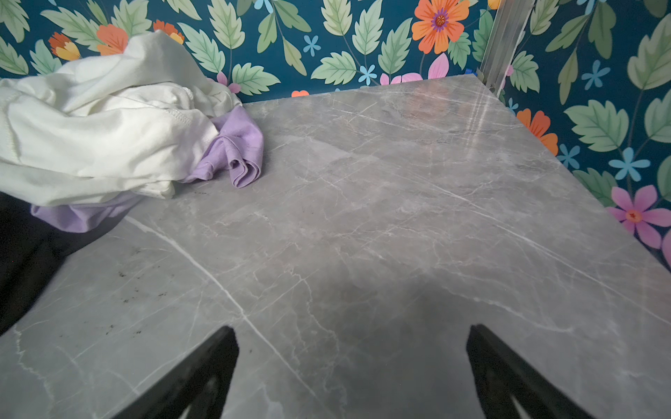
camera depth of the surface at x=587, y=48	27.4 cm
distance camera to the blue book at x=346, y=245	no blue book in this image
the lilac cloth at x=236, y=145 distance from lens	26.4 cm
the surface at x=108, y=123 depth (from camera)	21.4 cm
